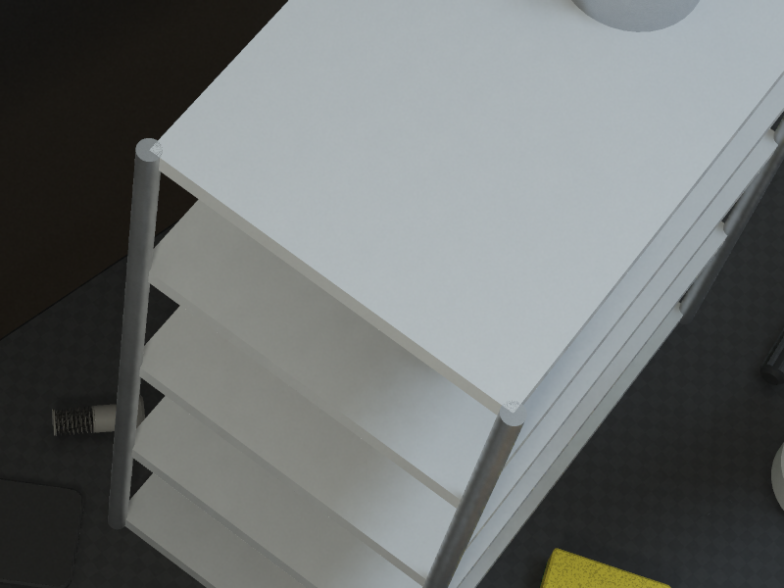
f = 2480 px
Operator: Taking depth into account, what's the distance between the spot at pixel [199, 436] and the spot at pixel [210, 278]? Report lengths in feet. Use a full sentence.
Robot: Measured point to point, the spot at pixel [199, 436] and the spot at pixel [210, 278] are 0.9 ft apart.
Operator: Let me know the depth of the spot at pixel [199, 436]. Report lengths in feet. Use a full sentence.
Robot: Along the camera's viewing axis, the spot at pixel [199, 436] is 5.4 ft out.
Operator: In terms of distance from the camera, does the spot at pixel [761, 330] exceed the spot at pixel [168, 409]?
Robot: yes
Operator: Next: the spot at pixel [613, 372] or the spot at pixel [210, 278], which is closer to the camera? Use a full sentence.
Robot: Weighing the spot at pixel [613, 372] against the spot at pixel [210, 278] for camera distance, the nearer is the spot at pixel [210, 278].
